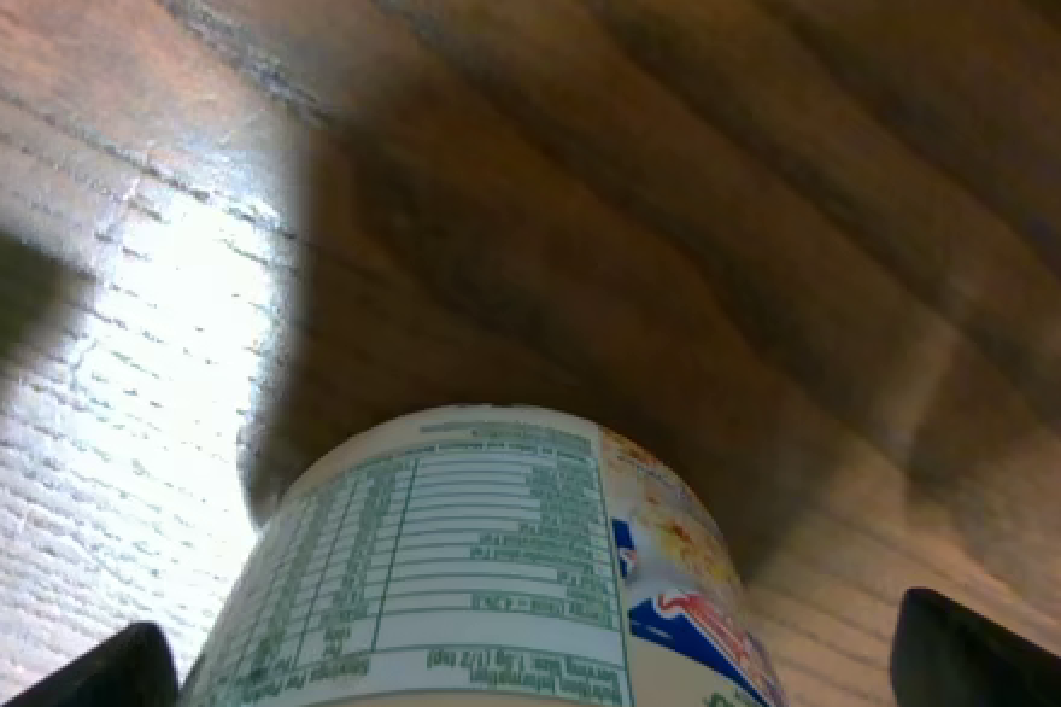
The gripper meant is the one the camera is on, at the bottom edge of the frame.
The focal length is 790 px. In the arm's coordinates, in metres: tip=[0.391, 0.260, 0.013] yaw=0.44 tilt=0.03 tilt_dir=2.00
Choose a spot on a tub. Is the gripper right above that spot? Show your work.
Tub: pixel (500, 621)
Spot straight below the gripper: (513, 568)
Gap right in the image ≈ 0.000 m
Gap up in the image ≈ 0.025 m (measured in the arm's xy plane; from this camera angle, the point appears below the landing spot)
Image right, in the arm's axes = (cos(yaw), sin(yaw)) = (cos(0.44), sin(0.44)) = (0.905, 0.426)
Image up, in the arm's axes = (-sin(yaw), cos(yaw)) = (-0.426, 0.905)
Move = gap right × image right + gap up × image up = 0.000 × (0.905, 0.426) + 0.025 × (-0.426, 0.905) = (-0.011, 0.023) m
New position = tip + move = (0.391, 0.260) + (-0.011, 0.023) = (0.380, 0.283) m
Distance to move = √((-0.011)² + 0.023²) = 0.025 m
Lined up (within 0.02 m)? 0.025 ≥ 0.02, so no
